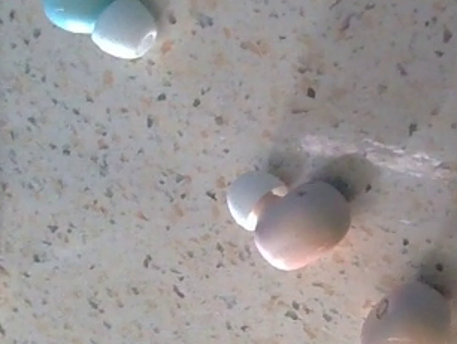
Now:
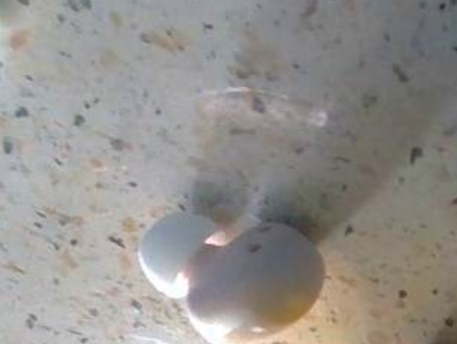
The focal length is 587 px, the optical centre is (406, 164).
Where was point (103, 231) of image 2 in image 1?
[204, 187]
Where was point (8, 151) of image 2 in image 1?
[149, 125]
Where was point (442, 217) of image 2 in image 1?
[432, 178]
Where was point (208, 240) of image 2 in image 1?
[273, 190]
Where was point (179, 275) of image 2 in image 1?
[251, 213]
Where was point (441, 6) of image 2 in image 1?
[426, 23]
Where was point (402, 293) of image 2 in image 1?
[405, 242]
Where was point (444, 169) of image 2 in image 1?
[432, 140]
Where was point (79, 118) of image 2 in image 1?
[197, 101]
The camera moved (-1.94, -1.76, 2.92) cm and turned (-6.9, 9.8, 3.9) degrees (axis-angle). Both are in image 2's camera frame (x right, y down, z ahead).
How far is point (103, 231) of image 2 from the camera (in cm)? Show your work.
In image 1: (204, 187)
Lens distortion: small
Without the rotation = (204, 187) rotated by (6.9, -9.8, -3.9) degrees = (83, 134)
Disparity in y = 134 - 231 = -97 px
Pixels from centre = 134 - 164 = -30 px
Depth = (focal length × move down - pixels from centre × move ahead) / disparity = (587 × (-1.76) - (-30) × 2.92) / (-97) = (-1033.12 - (-87.6)) / (-97) = -945.52 / (-97) = 9.7 cm
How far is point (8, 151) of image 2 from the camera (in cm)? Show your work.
In image 1: (149, 125)
Lens distortion: too large to triangulate
Estimated depth ≈ 9.3 cm
